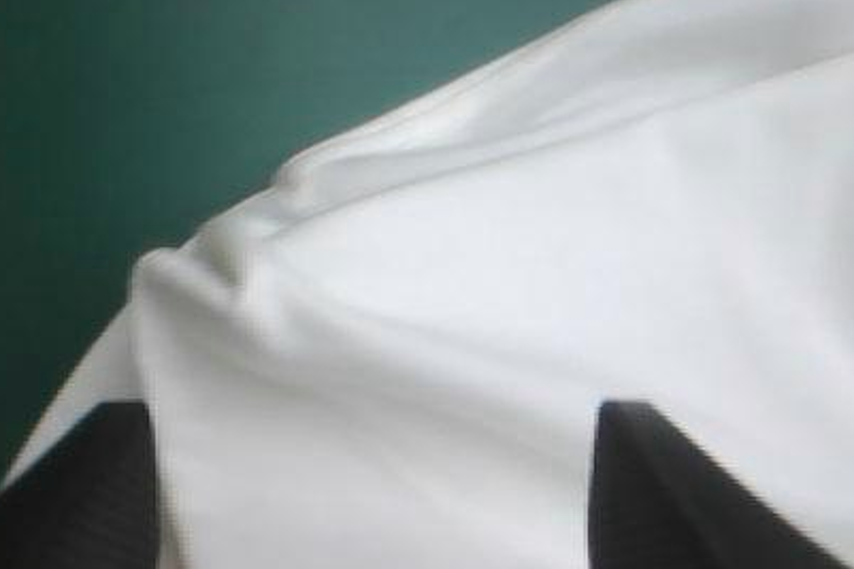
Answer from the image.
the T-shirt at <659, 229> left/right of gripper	Right.
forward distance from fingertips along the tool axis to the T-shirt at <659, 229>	12 cm.
